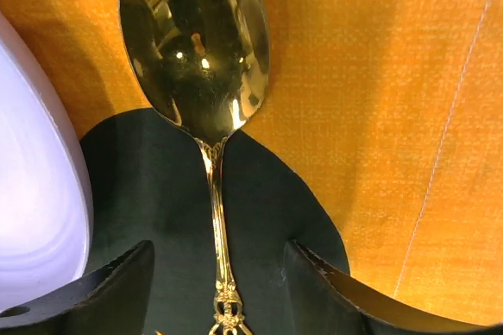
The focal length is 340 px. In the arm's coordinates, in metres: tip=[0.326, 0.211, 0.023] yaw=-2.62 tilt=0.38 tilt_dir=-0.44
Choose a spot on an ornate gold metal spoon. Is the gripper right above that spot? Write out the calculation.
Ornate gold metal spoon: at (211, 186)
Spot straight below the gripper: (220, 241)
Offset right in the image ≈ -0.003 m
Offset up in the image ≈ 0.029 m
Image right, in the arm's axes = (cos(yaw), sin(yaw)) = (cos(-2.62), sin(-2.62)) = (-0.867, -0.498)
Image up, in the arm's axes = (-sin(yaw), cos(yaw)) = (0.498, -0.867)
Move = offset right × image right + offset up × image up = -0.003 × (-0.867, -0.498) + 0.029 × (0.498, -0.867) = (0.017, -0.024) m
New position = tip + move = (0.326, 0.211) + (0.017, -0.024) = (0.343, 0.187) m
Length of the move = √(0.017² + (-0.024)²) = 0.029 m
Lined up (within 0.02 m)? 0.029 ≥ 0.02, so no
